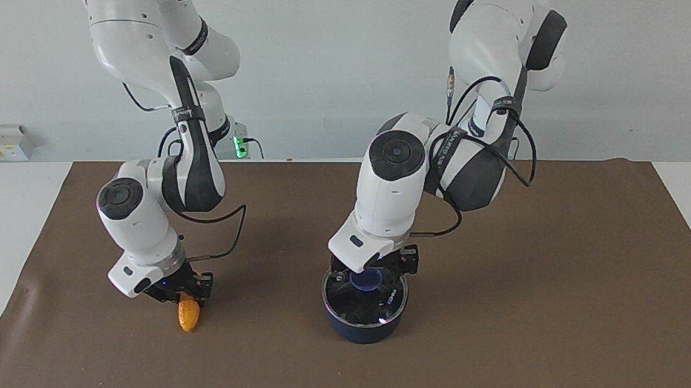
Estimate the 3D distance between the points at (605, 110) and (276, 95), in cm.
137.0
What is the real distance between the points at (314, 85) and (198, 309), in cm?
113.3
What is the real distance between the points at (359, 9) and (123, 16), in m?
1.025
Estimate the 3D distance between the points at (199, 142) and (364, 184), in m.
0.339
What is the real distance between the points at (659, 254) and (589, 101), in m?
1.054
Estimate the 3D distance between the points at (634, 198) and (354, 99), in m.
1.081
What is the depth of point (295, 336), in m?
0.941
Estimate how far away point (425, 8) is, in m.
1.543
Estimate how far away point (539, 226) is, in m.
1.116
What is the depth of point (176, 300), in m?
0.937
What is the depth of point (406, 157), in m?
0.549
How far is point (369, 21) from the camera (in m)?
1.568
